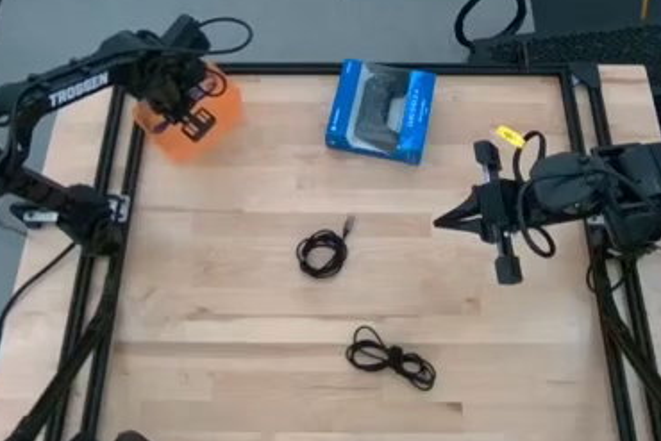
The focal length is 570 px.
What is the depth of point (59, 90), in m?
0.721
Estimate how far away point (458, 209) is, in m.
0.733
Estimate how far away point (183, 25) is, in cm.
88.5
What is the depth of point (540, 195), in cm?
67.5
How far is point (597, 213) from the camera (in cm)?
66.0
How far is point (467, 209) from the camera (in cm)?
72.5
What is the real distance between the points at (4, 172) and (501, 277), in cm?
60.8
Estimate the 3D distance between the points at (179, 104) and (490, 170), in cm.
54.9
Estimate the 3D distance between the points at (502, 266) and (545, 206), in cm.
8.8
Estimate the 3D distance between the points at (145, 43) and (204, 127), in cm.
20.0
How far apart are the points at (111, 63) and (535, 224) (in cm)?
59.7
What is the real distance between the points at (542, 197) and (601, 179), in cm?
8.4
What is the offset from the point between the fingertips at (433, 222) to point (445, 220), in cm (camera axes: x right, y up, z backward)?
1.4, 0.4, 1.5
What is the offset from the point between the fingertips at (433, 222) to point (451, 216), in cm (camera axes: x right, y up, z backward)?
2.1, 0.9, 1.7
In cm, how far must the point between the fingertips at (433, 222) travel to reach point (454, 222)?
3.4
